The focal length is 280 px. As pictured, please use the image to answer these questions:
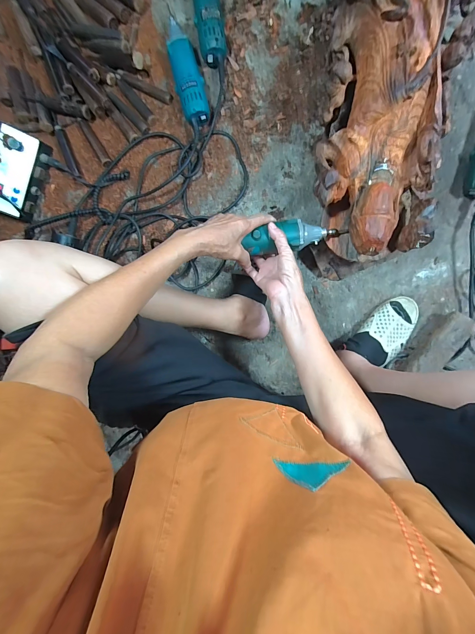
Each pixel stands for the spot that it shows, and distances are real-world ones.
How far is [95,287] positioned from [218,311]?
0.24m

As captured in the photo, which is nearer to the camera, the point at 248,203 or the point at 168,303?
the point at 168,303

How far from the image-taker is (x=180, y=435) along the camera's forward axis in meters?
0.27

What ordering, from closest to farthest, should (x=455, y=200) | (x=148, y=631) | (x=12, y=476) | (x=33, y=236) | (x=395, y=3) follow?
(x=148, y=631) → (x=12, y=476) → (x=395, y=3) → (x=455, y=200) → (x=33, y=236)

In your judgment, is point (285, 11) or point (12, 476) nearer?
point (12, 476)

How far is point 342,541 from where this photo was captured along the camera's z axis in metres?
0.18

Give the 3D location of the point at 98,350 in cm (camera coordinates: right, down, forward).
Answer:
(-15.7, 3.7, 31.4)

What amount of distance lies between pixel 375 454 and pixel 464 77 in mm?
697

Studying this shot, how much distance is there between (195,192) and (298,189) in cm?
22.3

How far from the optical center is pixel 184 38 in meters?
0.55

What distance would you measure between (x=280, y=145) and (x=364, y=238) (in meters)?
0.30

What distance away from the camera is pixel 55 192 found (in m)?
0.67

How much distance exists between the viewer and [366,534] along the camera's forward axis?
0.604ft

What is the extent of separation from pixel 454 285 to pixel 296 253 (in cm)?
32.3

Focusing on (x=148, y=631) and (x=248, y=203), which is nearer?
(x=148, y=631)

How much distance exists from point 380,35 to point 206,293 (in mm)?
505

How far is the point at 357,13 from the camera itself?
0.42 meters

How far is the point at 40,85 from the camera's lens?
0.63 m

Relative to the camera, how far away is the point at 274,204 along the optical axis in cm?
60.0

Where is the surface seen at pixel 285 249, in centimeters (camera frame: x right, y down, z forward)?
(7.7, -10.7, 44.4)

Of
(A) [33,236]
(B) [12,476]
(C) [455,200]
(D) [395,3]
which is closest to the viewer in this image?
(B) [12,476]

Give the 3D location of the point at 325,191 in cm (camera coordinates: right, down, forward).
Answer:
(14.2, -20.2, 44.7)

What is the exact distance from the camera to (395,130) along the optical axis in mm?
410
